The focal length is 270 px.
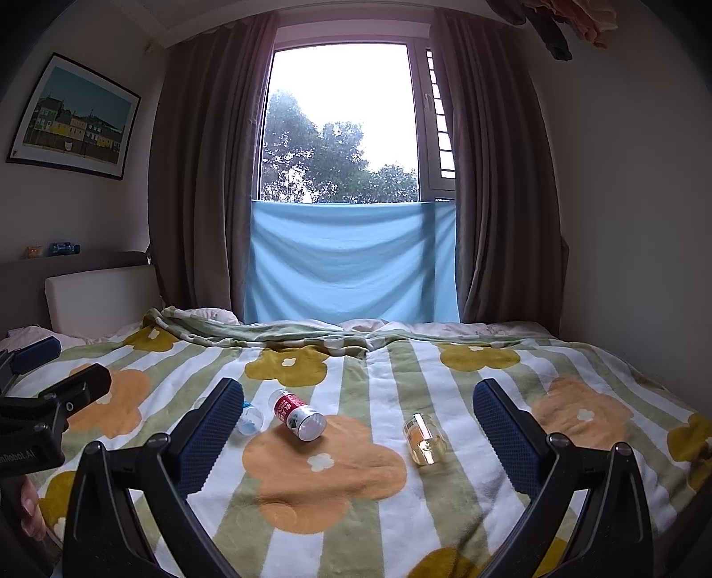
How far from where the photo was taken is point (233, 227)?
1133mm

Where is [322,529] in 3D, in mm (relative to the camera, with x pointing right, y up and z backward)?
(-42, -291, -260)

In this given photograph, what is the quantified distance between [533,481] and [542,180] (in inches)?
58.16

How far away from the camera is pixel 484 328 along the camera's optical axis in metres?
1.058

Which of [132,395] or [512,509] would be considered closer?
[512,509]

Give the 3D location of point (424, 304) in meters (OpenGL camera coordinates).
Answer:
(0.350, -0.007, -1.364)

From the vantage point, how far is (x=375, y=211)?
4.224 feet

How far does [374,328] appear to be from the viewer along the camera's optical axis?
1075 mm

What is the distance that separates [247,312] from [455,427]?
3.789ft

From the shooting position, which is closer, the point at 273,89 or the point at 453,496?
the point at 453,496

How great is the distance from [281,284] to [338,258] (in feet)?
1.038

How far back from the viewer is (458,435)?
0.449 metres

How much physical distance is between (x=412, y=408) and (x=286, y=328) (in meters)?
0.546

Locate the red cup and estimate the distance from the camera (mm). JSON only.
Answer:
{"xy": [299, 415], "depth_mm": 458}

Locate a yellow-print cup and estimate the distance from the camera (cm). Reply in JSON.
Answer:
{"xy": [425, 439], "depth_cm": 37.8}

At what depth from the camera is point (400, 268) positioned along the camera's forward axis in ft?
4.357

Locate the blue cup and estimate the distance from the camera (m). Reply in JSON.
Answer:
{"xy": [250, 417], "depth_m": 0.460}

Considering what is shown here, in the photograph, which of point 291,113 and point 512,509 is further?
point 291,113

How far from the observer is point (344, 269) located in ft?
4.343

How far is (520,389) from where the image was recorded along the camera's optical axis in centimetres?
53.7
